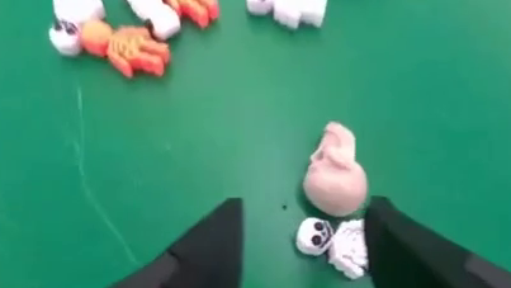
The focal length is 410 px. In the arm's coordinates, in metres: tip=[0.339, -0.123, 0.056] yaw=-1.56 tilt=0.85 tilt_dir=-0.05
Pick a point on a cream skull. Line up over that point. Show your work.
Cream skull: pixel (336, 174)
Going straight down, the gripper lands at: (291, 246)
Error right in the image ≈ 0.013 m
Error up in the image ≈ 0.020 m
Image right, in the arm's axes = (cos(yaw), sin(yaw)) = (cos(-1.56), sin(-1.56)) = (0.011, -1.000)
Image up, in the arm's axes = (-sin(yaw), cos(yaw)) = (1.000, 0.011)
Move = error right · image right + error up · image up = 0.013 · (0.011, -1.000) + 0.020 · (1.000, 0.011) = (0.020, -0.013) m
New position = tip + move = (0.339, -0.123) + (0.020, -0.013) = (0.359, -0.136) m
Length of the move = √(0.020² + (-0.013)²) = 0.024 m
Lined up before the move (within 0.02 m)? 0.024 ≥ 0.02, so no
